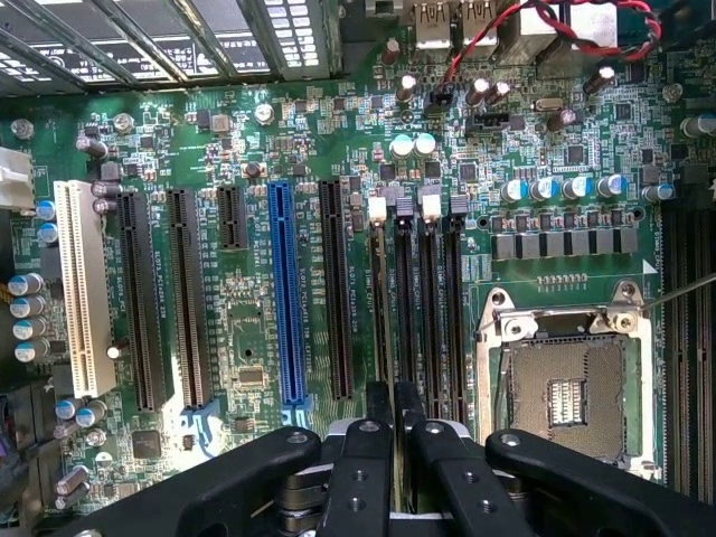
Along the viewing direction, how far away is the motherboard at [256, 302] (millimetres)?
188

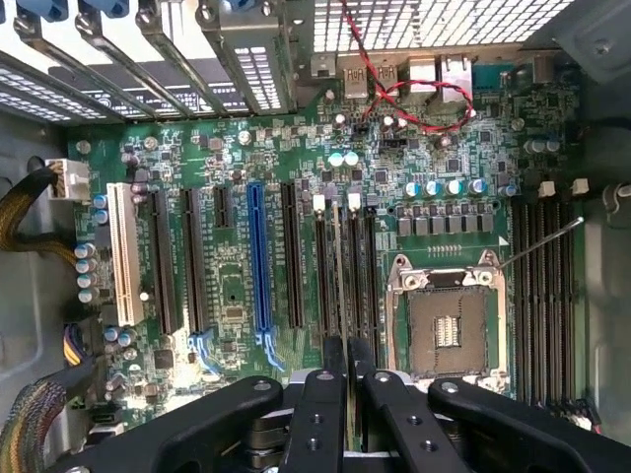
Along the viewing direction, how far away is the surface at [78, 346] (millimetres)?
212

